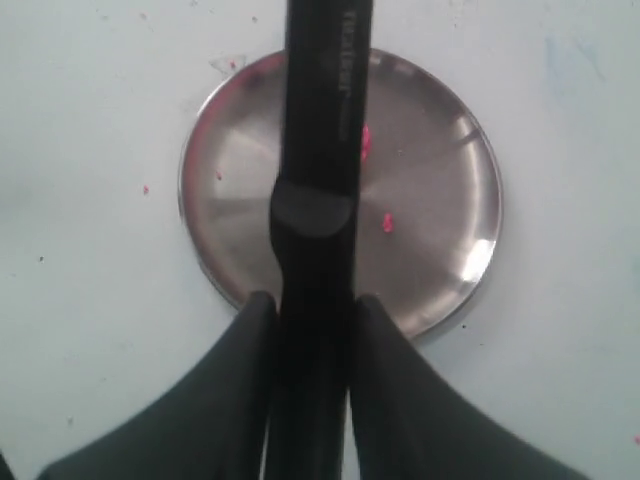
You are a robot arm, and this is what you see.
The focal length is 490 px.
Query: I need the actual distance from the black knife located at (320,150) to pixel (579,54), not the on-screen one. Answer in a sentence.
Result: I get 481 mm.
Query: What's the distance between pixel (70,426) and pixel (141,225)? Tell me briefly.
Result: Close to 143 mm.
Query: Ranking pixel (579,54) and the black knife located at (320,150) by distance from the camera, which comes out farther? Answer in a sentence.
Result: My answer is pixel (579,54).
